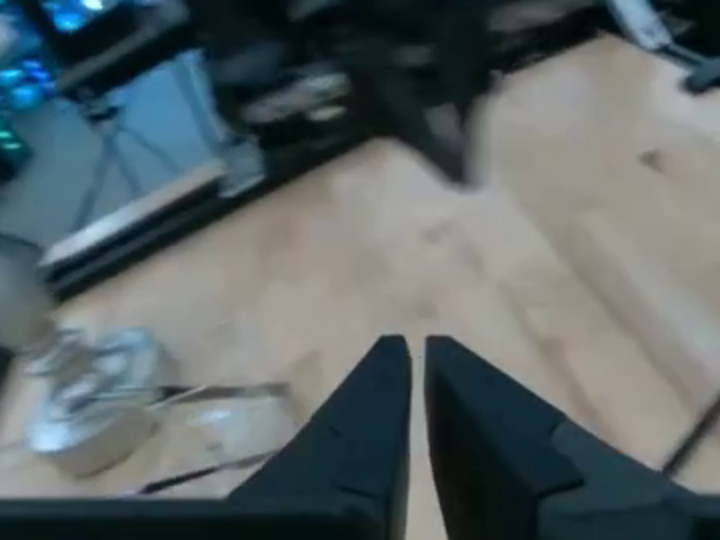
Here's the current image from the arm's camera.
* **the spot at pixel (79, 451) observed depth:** 49.3 cm
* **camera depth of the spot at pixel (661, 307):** 38.8 cm
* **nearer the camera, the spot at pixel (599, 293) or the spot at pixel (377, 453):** The spot at pixel (377, 453)
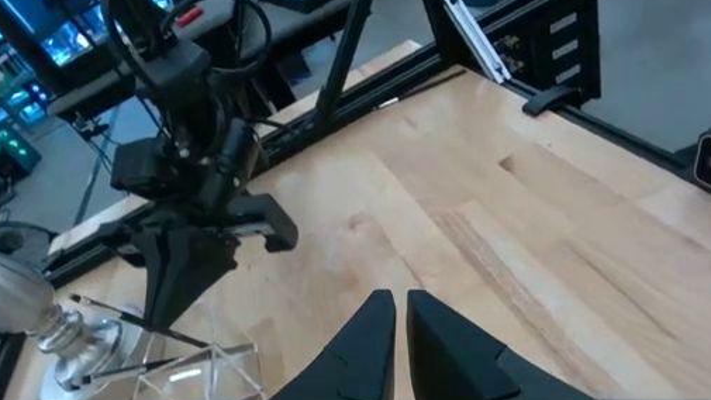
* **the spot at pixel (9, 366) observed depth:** 55.6 cm
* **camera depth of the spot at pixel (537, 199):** 43.1 cm
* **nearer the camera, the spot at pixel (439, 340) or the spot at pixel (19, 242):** The spot at pixel (439, 340)
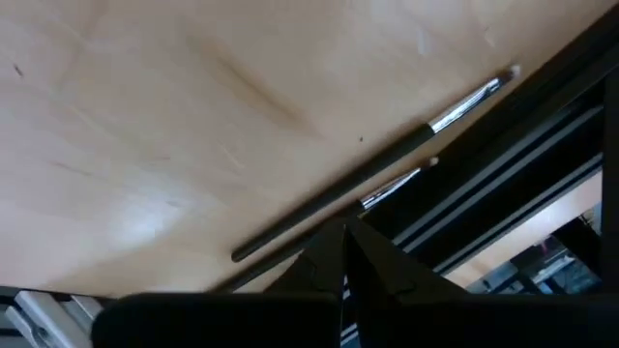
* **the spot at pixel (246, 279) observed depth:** 16.4 cm
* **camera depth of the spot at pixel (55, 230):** 11.4 cm
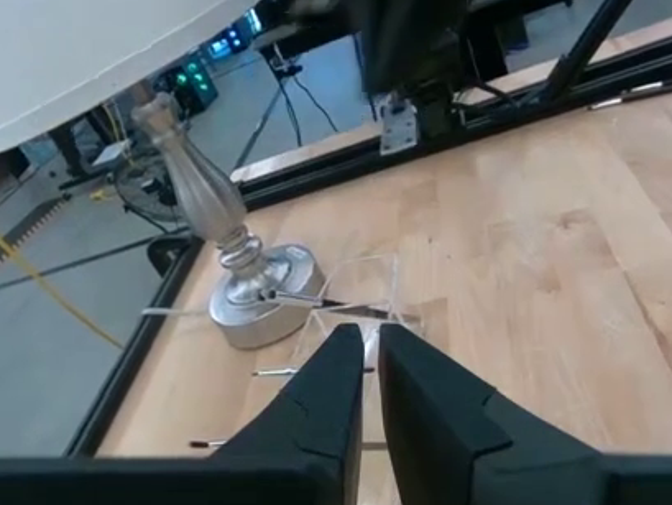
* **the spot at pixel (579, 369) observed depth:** 37.7 cm
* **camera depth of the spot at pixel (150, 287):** 281.2 cm
